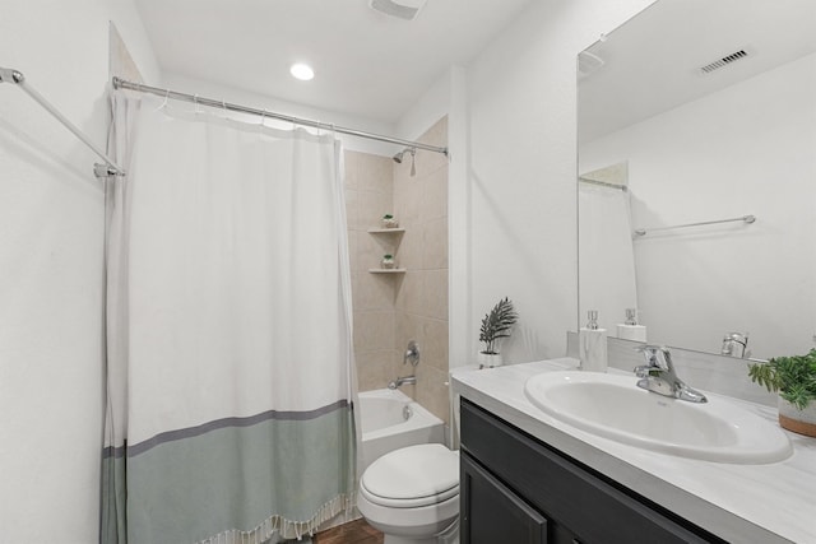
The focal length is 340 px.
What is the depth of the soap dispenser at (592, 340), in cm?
108.4
